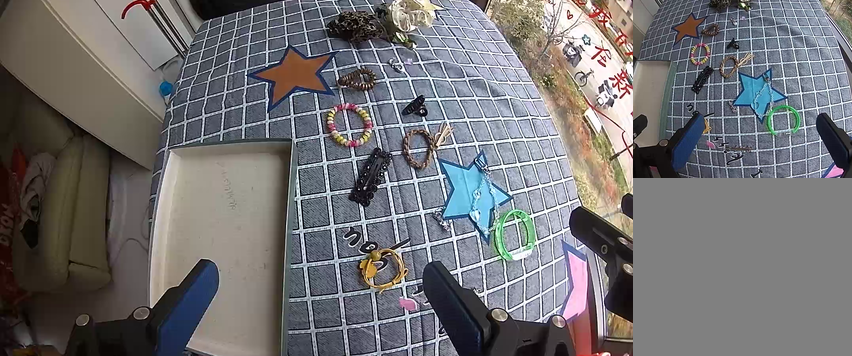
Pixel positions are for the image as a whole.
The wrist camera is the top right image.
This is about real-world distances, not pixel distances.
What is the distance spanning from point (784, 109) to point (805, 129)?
0.074 m

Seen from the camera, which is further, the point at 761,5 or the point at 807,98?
the point at 761,5

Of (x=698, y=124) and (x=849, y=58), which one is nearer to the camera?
(x=698, y=124)

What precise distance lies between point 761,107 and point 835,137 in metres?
0.244

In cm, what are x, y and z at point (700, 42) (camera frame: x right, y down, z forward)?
(-13.7, -14.4, 38.6)

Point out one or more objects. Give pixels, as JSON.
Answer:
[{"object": "pale-blue bead chain", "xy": [763, 96]}, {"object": "green plastic bangle", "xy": [783, 121]}]

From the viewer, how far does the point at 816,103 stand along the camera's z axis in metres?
0.293

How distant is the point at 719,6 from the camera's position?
374 millimetres

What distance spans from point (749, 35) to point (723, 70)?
13.2 centimetres

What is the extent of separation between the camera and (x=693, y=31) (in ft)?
1.322

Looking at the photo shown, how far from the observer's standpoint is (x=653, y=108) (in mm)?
350

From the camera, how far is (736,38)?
1.217 ft

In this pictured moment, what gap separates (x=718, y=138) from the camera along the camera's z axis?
1.010 ft

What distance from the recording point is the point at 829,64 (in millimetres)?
311

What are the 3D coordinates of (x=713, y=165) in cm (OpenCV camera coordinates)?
(-7.8, 19.5, 29.2)

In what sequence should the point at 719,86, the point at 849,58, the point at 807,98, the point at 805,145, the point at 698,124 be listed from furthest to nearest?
the point at 849,58 > the point at 719,86 > the point at 807,98 > the point at 805,145 > the point at 698,124

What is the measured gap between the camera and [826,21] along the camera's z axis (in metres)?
0.343

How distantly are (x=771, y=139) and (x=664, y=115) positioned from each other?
294 millimetres
